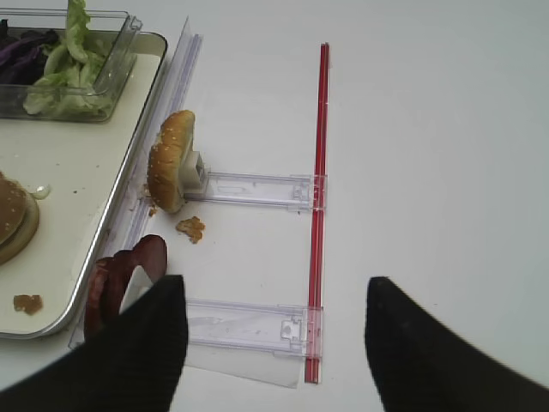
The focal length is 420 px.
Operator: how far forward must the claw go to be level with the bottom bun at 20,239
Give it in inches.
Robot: 8.8 in
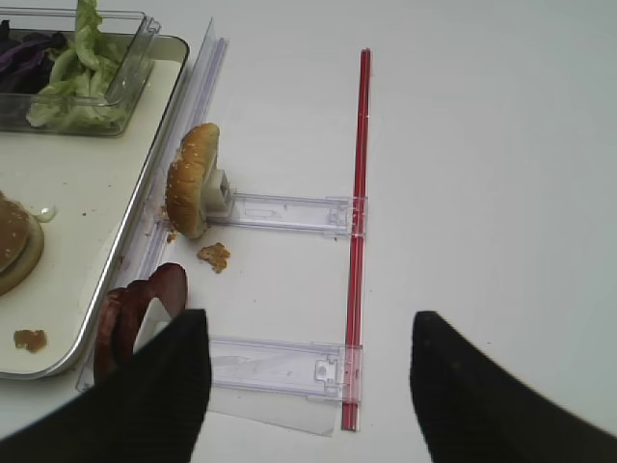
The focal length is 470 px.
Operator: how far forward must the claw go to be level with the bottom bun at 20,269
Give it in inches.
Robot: 8.7 in
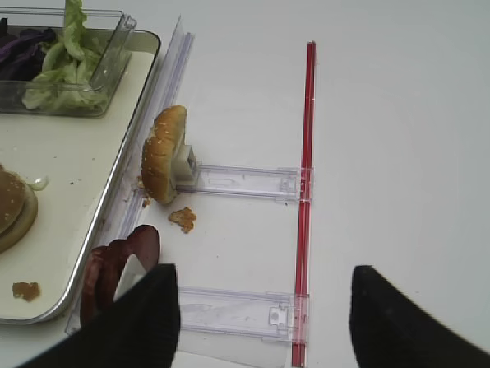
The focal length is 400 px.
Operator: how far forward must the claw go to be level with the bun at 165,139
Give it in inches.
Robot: 8.9 in
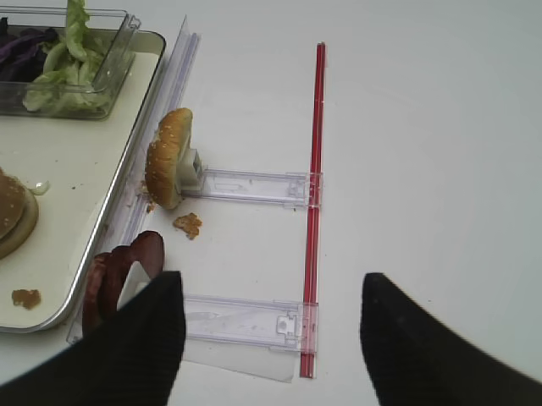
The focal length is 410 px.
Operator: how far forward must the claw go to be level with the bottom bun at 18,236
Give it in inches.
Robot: 8.7 in
